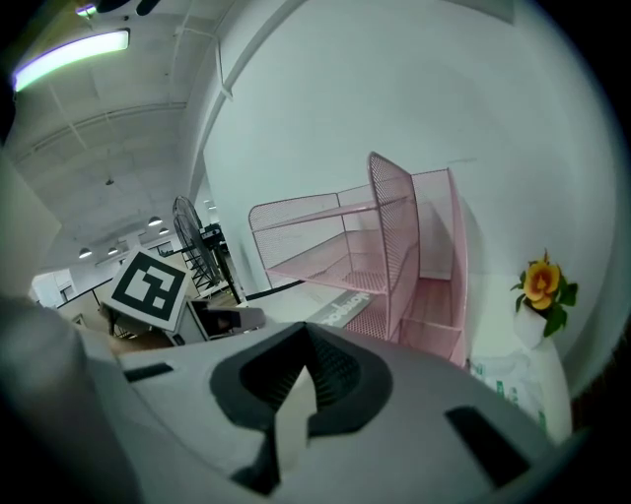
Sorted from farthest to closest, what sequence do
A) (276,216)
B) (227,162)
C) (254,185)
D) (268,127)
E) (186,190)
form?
(186,190) → (227,162) → (254,185) → (268,127) → (276,216)

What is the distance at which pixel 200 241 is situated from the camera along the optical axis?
1.030 metres

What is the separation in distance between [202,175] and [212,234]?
182.7cm

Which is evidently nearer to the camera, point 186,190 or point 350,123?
point 350,123

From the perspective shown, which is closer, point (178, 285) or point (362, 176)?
point (178, 285)

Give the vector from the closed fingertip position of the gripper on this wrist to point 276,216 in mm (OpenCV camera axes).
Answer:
(-63, -126, 191)

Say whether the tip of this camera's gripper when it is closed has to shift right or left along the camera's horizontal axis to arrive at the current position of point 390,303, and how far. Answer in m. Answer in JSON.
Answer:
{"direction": "right", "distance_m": 0.084}

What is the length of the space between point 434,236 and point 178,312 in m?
0.508

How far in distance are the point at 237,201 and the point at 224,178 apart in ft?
1.011

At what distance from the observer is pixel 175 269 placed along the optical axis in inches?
4.56

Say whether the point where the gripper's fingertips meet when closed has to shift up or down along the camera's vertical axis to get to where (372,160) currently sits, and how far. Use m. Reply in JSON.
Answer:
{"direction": "up", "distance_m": 0.125}

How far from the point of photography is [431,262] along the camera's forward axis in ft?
1.150

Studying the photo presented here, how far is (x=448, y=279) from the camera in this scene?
31.7cm

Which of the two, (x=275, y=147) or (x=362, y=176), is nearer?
(x=362, y=176)

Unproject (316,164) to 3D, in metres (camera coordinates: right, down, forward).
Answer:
(0.023, -0.332, 0.523)

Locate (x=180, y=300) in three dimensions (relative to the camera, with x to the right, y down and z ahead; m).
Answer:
(-0.117, 0.045, 0.106)

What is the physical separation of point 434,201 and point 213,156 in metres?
1.777

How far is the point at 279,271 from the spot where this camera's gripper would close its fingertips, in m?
0.171

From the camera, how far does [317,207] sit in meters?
0.390

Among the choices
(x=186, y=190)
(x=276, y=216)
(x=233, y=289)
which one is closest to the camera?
(x=276, y=216)

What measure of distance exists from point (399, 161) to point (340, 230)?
270mm

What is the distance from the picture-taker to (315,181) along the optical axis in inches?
21.82

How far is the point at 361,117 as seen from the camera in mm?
352

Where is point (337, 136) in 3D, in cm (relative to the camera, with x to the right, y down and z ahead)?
(9.1, -39.0, 42.7)

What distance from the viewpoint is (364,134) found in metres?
0.371

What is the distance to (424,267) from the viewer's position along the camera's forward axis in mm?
364

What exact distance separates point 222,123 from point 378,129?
1.298 m
